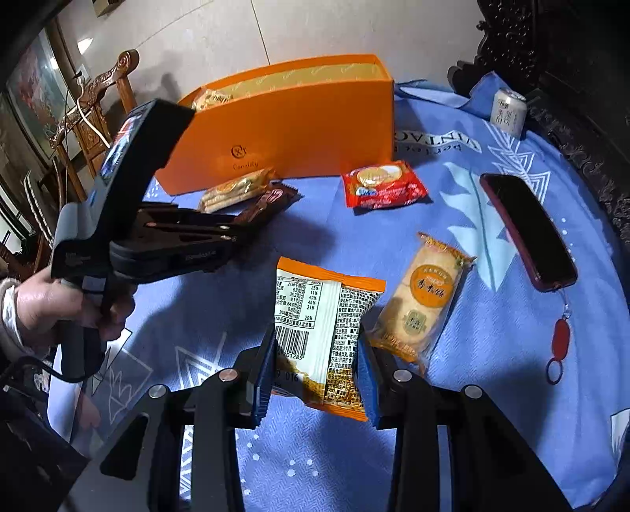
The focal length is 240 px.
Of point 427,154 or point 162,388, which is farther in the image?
point 427,154

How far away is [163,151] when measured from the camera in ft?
0.333

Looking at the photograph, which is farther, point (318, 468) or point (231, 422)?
point (318, 468)

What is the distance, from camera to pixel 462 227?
0.196 metres

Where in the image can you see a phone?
(528,229)

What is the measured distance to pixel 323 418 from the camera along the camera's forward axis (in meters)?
0.140

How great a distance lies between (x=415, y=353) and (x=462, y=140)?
0.306m

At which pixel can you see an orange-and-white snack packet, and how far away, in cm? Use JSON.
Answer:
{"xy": [323, 327], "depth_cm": 10.5}

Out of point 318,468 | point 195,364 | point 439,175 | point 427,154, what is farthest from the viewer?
point 427,154

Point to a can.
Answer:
[510,110]

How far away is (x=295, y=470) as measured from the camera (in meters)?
0.120

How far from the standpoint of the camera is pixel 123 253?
0.313 ft

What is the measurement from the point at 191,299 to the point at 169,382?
0.085m

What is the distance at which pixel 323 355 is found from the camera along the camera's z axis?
101mm

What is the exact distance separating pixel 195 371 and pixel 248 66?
60.5 centimetres

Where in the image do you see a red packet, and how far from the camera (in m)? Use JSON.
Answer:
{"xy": [382, 185], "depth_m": 0.221}

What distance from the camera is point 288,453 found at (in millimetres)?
128

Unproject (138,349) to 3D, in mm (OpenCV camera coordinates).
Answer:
(-186, 85, 192)

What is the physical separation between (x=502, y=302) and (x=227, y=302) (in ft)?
0.781

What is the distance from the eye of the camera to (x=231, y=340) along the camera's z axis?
0.607ft

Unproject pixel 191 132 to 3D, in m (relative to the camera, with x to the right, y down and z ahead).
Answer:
(-0.145, -0.158, 0.224)
